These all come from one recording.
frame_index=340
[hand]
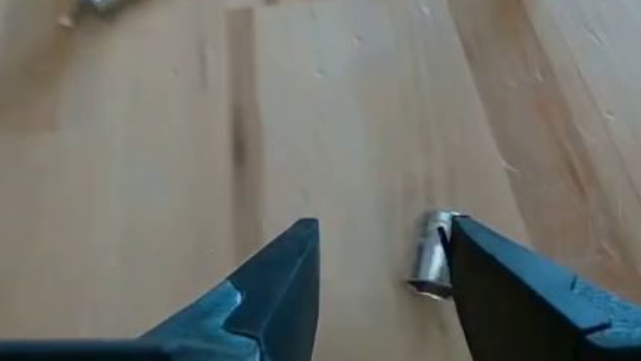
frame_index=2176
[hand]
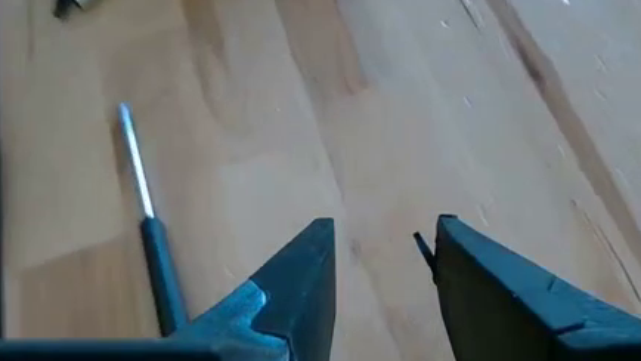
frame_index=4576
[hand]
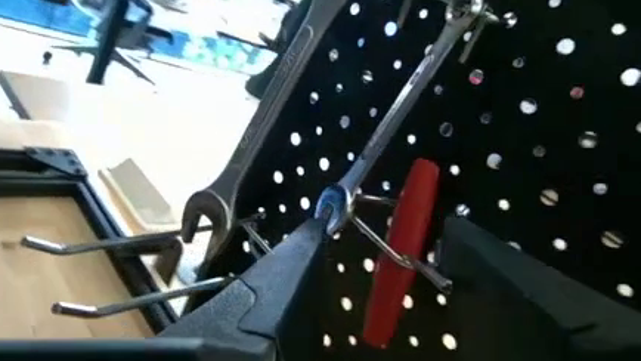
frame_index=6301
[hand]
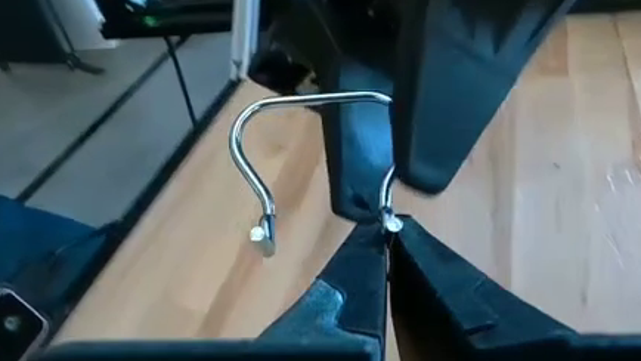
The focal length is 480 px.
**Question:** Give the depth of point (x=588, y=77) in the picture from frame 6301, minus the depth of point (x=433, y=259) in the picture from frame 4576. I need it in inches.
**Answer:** 7.2 in.

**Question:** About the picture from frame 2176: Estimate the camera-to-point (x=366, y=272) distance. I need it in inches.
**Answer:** Approx. 7.0 in.

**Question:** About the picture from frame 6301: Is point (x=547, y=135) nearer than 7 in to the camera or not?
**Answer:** No.

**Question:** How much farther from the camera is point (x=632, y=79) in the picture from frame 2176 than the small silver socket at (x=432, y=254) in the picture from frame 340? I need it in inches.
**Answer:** 1.8 in.

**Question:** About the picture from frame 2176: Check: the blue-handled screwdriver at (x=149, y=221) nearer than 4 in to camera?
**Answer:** No.

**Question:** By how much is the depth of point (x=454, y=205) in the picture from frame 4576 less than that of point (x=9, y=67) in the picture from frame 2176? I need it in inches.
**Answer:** 1.5 in.

